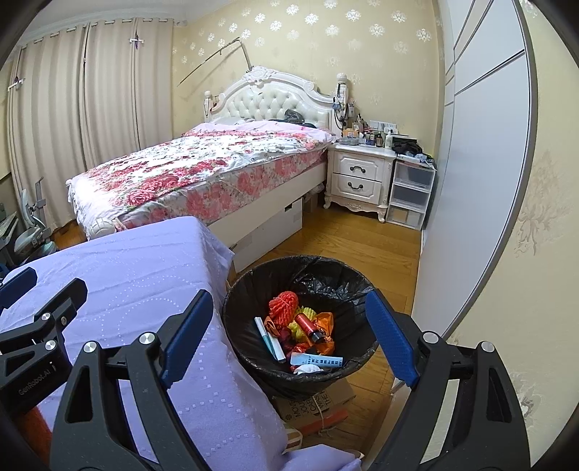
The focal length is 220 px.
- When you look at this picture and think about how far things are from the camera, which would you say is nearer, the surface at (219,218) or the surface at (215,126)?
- Pretty sure it's the surface at (219,218).
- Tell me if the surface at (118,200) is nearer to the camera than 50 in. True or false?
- true
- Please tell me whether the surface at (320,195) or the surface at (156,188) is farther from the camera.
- Farther: the surface at (320,195)
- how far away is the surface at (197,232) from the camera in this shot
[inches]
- Around 16.3 in.
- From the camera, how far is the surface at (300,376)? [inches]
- Looks like 9.4 in.
